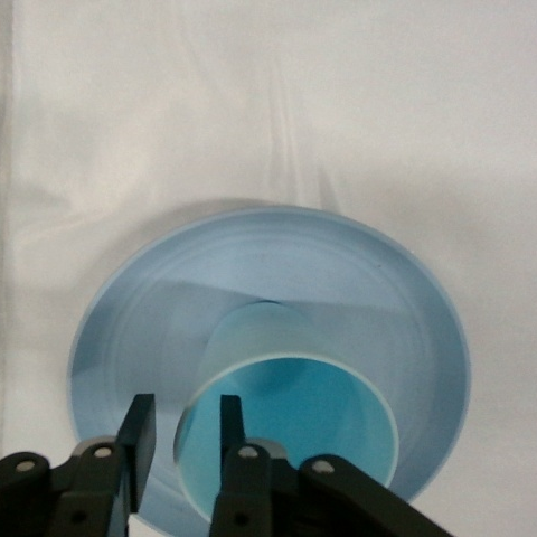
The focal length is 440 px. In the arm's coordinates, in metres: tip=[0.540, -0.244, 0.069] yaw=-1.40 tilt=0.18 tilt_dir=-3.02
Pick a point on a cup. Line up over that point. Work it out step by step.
Cup: at (299, 403)
Spot straight below the gripper: (185, 437)
Gap right in the image: about 0.053 m
Gap up in the image: about -0.018 m (as if seen from straight overhead; perspective puts the point's pixel above the landing spot)
Image right, in the arm's axes = (cos(yaw), sin(yaw)) = (cos(-1.40), sin(-1.40)) = (0.170, -0.985)
Image up, in the arm's axes = (-sin(yaw), cos(yaw)) = (0.985, 0.170)
Move = gap right * image right + gap up * image up = 0.053 * (0.170, -0.985) + (-0.018) * (0.985, 0.170) = (-0.009, -0.055) m
Goal = tip + move = (0.540, -0.244) + (-0.009, -0.055) = (0.531, -0.299) m
Distance to move = sqrt((-0.009)^2 + (-0.055)^2) = 0.056 m
Lined up before moving (within 0.02 m)? 0.056 >= 0.02, so no
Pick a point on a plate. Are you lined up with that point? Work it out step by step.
Plate: at (367, 291)
Spot straight below the gripper: (185, 437)
Gap right in the image: about 0.086 m
Gap up in the image: about 0.037 m
Image right, in the arm's axes = (cos(yaw), sin(yaw)) = (cos(-1.40), sin(-1.40)) = (0.170, -0.985)
Image up, in the arm's axes = (-sin(yaw), cos(yaw)) = (0.985, 0.170)
Move = gap right * image right + gap up * image up = 0.086 * (0.170, -0.985) + 0.037 * (0.985, 0.170) = (0.051, -0.078) m
Goal = tip + move = (0.540, -0.244) + (0.051, -0.078) = (0.591, -0.322) m
Distance to move = sqrt(0.051^2 + (-0.078)^2) = 0.093 m
Lined up (within 0.02 m)? 0.093 >= 0.02, so no
